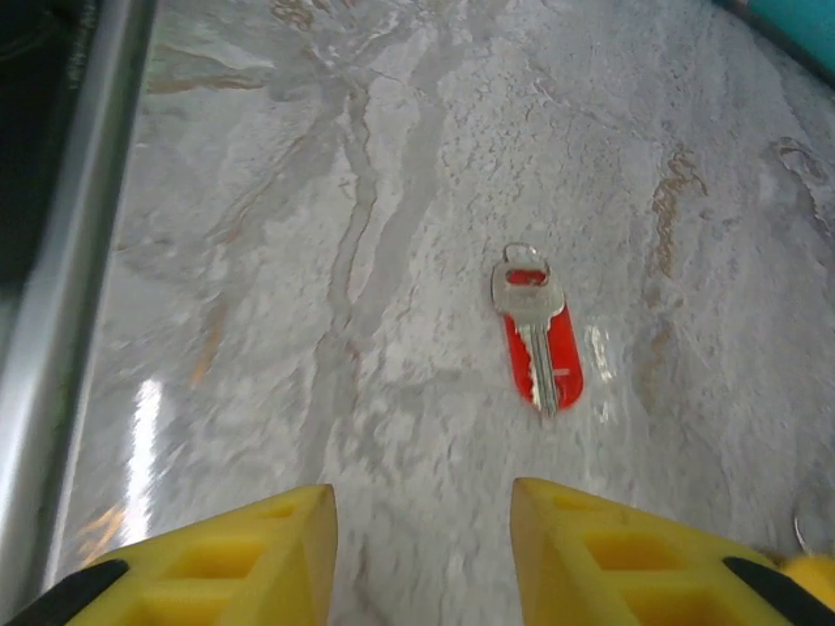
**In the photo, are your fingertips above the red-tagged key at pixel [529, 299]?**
No.

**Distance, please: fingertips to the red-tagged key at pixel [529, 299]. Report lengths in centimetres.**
9 cm.

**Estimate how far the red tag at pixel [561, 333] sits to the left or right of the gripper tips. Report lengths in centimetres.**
5 cm right.

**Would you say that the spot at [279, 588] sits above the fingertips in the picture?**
No.

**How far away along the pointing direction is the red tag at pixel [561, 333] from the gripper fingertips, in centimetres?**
8 cm.

